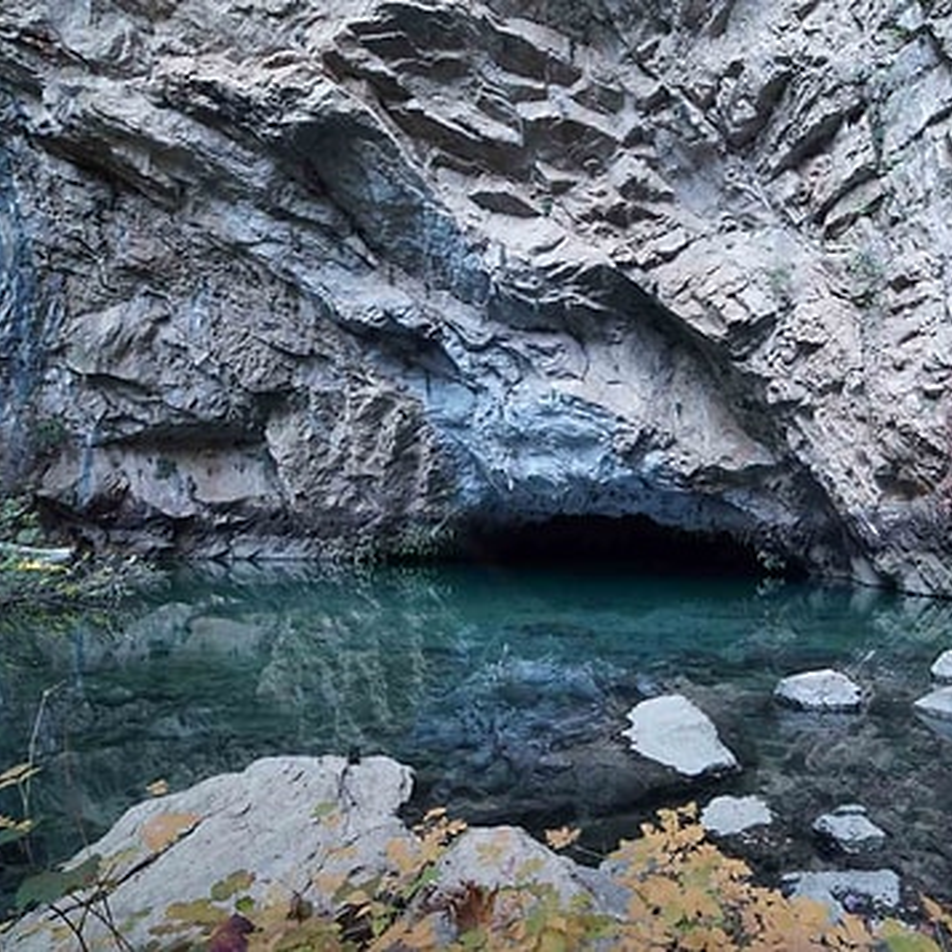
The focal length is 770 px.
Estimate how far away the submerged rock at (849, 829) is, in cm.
343.9
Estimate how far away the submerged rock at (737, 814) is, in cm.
359.9
